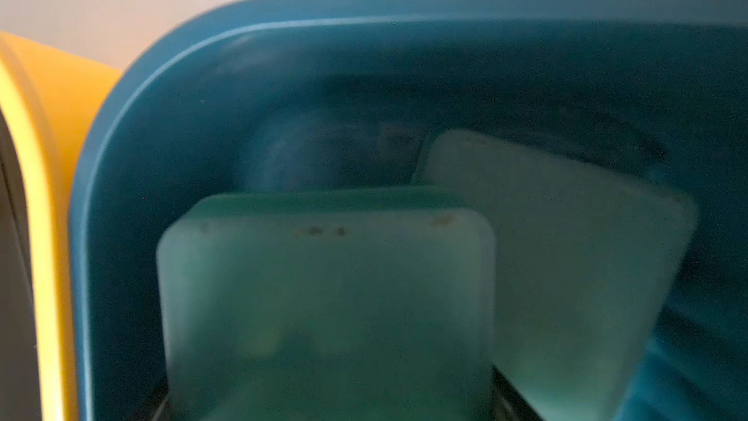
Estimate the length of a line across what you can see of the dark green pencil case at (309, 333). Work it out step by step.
Real size: about 6.6 cm
Opposite edges: (164, 333), (493, 333)
Size in pixels = 493 - 164 = 329 px
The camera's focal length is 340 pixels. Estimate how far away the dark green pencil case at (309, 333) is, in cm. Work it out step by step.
Depth = focal length * real size / size in pixels = 340 * 6.6 / 329 = 6.8 cm
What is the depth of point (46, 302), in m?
0.070
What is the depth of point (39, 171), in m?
0.069
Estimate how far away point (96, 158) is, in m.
0.070
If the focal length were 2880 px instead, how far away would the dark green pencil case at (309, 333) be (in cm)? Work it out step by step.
Depth = focal length * real size / size in pixels = 2880 * 6.6 / 329 = 57.8 cm
